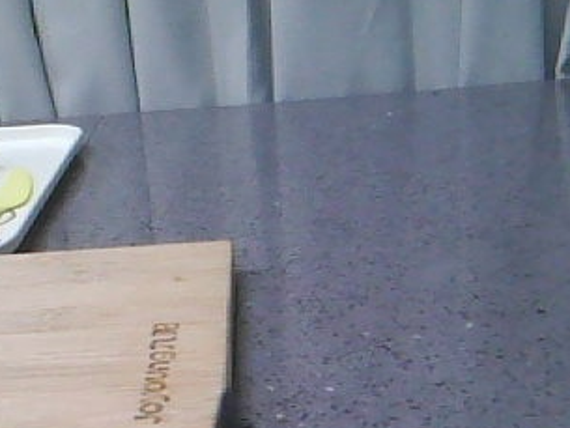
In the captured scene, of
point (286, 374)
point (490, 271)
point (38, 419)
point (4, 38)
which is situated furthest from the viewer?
point (4, 38)

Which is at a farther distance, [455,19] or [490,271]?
[455,19]

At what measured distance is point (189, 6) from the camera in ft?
2.463

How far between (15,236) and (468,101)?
15.54 inches

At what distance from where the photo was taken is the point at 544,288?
0.401 m

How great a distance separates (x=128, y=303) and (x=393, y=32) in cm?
46.3

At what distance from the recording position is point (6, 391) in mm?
301

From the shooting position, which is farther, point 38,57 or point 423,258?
point 38,57

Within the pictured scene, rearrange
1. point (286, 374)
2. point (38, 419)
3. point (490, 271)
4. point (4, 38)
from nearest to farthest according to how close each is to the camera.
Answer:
point (38, 419) < point (286, 374) < point (490, 271) < point (4, 38)

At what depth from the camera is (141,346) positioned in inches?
12.90

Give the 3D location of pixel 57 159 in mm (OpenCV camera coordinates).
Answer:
(-155, -37, 617)

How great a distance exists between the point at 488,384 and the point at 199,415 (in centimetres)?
10.7

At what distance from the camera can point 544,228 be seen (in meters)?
0.467

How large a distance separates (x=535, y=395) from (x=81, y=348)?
0.520 ft

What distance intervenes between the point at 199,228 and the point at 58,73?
12.71 inches

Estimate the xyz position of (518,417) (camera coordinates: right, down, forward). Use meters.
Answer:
(0.075, 0.066, 0.308)

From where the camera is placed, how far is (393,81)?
775 millimetres

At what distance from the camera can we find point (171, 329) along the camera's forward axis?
0.340m

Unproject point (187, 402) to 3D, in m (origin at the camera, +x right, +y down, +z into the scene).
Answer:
(-0.031, 0.060, 0.289)

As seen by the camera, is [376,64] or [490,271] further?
[376,64]

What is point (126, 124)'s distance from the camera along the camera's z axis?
728 millimetres

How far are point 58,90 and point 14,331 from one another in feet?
1.474

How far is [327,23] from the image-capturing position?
29.63 inches
